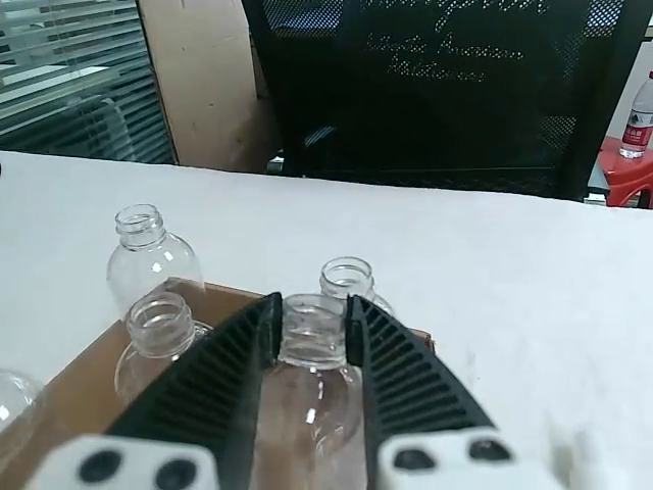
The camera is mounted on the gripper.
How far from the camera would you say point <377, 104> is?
It's about 26 in away.
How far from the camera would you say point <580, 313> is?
It's about 13 in away.
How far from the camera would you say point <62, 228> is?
It's about 17 in away.
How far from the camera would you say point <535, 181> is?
It's about 27 in away.
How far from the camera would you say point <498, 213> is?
It's about 18 in away.
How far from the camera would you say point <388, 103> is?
It's about 26 in away.
